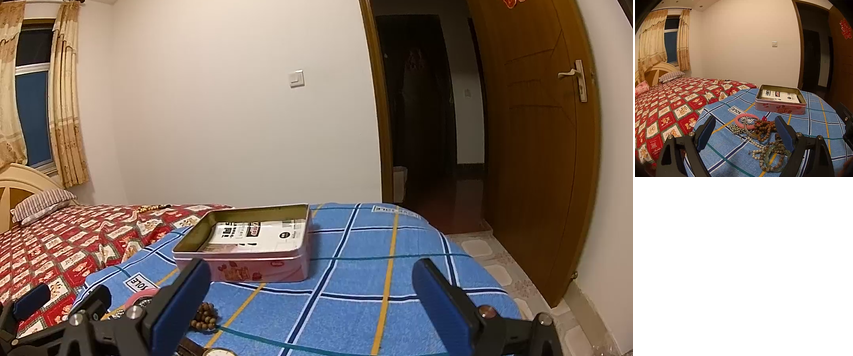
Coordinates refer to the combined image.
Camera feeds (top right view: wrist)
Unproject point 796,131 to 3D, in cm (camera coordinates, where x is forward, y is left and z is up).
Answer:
(19.1, -14.9, -10.9)

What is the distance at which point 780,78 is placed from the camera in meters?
1.321

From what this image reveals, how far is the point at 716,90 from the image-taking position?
48.5cm

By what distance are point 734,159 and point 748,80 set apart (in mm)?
1534

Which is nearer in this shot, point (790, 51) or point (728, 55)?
point (790, 51)

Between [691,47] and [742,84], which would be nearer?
[742,84]

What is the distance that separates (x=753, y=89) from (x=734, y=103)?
175 mm

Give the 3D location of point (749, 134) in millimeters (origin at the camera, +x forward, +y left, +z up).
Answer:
(189, -11, -99)

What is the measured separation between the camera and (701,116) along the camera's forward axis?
0.835 ft

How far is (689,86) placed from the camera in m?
0.678

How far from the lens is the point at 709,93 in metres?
0.452

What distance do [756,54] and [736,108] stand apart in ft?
4.275

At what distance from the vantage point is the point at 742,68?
1577 mm

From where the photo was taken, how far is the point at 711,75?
2027 millimetres

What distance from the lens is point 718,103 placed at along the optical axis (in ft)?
1.044

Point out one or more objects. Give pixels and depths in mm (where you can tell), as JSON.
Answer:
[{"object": "pink tin", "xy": [780, 107], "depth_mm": 275}, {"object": "blue checked cloth", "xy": [816, 122]}, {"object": "white packet", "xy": [779, 95], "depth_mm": 395}]

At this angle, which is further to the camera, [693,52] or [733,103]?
[693,52]

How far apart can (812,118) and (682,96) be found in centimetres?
70.3
